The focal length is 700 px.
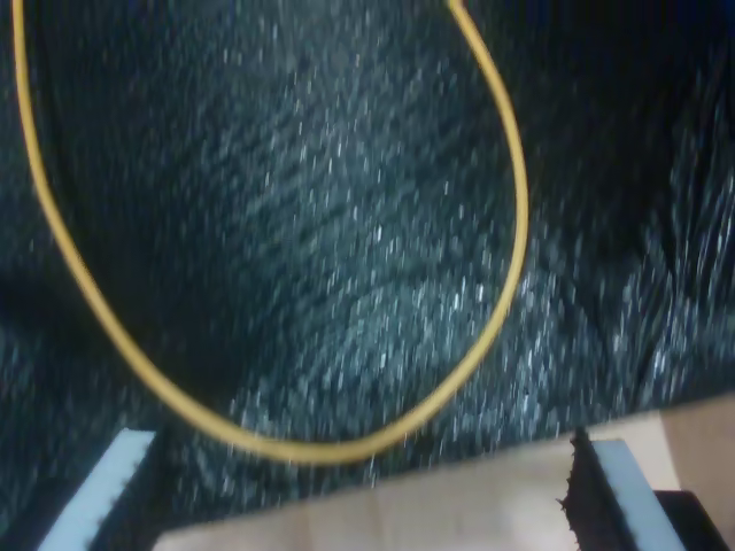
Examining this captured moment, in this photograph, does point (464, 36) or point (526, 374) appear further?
point (464, 36)

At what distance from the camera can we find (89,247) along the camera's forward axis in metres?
0.389

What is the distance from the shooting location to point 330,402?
1.196 ft

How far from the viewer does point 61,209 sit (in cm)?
39.5

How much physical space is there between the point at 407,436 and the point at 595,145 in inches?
7.46

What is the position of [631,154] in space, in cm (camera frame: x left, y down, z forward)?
(-14.0, -6.5, 38.6)

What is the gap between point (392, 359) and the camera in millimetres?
368

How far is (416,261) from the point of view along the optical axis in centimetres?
38.0

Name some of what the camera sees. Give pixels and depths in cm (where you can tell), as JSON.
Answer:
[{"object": "black mat", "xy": [345, 231], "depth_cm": 38.5}, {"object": "cable", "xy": [286, 450]}]

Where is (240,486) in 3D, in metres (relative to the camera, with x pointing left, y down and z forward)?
(0.069, 0.108, 0.358)

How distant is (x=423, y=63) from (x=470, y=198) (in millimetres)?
87

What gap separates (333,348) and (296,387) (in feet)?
0.091

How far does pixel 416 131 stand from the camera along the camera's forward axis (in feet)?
1.303

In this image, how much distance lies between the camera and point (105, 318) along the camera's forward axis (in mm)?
379

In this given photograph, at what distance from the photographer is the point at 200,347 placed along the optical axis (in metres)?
0.374

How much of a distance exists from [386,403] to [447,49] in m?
0.206
